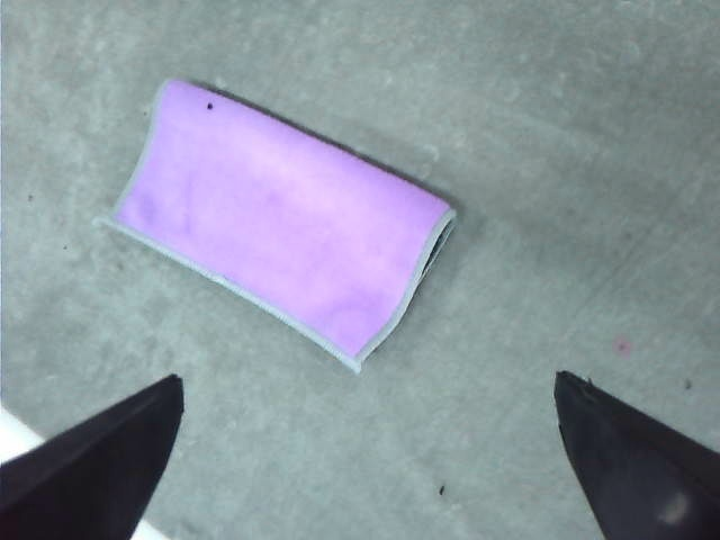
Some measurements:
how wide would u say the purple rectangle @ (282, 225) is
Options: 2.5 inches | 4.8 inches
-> 4.8 inches
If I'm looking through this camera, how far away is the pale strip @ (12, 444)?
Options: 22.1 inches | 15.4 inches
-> 15.4 inches
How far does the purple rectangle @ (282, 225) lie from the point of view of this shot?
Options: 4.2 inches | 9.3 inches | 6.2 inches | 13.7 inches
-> 13.7 inches
